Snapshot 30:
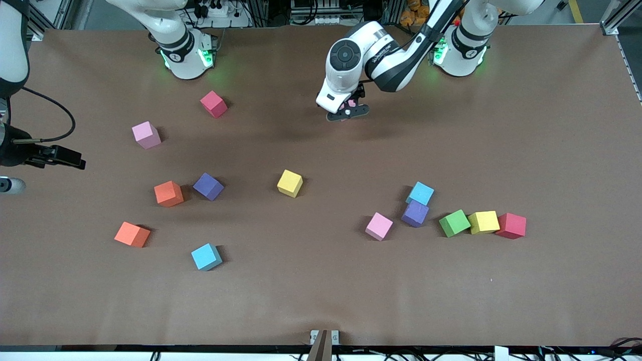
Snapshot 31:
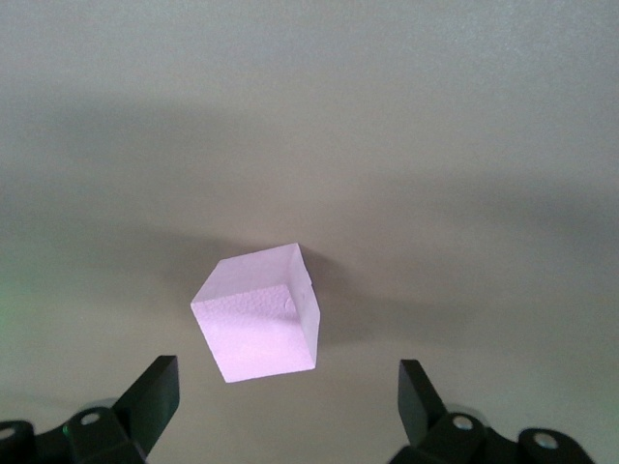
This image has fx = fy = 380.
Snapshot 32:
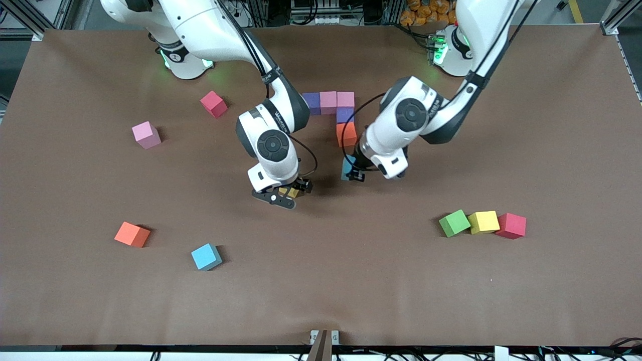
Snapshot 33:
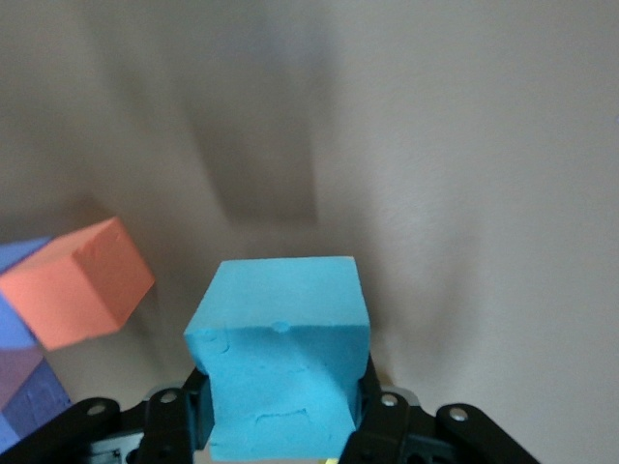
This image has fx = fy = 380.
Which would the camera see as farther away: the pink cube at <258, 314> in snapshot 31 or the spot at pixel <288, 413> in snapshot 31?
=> the spot at pixel <288, 413> in snapshot 31
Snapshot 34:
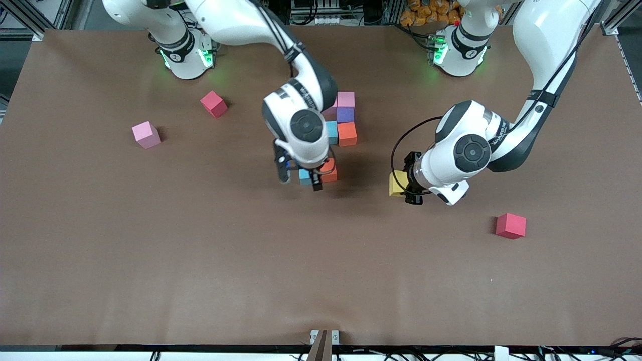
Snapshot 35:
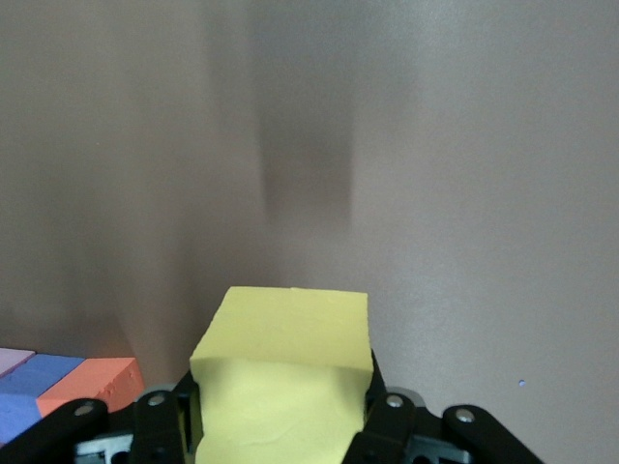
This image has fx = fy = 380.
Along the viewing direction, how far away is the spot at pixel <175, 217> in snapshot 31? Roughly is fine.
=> 257 mm
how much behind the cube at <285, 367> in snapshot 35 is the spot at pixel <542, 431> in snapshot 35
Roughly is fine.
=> 187 mm
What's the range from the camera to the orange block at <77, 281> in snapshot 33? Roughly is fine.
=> 234 mm
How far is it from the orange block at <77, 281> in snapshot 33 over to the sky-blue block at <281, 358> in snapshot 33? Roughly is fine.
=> 177 mm
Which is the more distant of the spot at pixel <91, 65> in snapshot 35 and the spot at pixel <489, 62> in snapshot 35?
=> the spot at pixel <91, 65> in snapshot 35
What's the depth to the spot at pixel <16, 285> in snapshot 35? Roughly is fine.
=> 374 mm
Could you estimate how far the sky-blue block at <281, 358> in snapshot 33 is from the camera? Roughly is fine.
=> 124 mm
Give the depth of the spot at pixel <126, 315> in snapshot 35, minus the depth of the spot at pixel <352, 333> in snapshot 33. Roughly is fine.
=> 237 mm
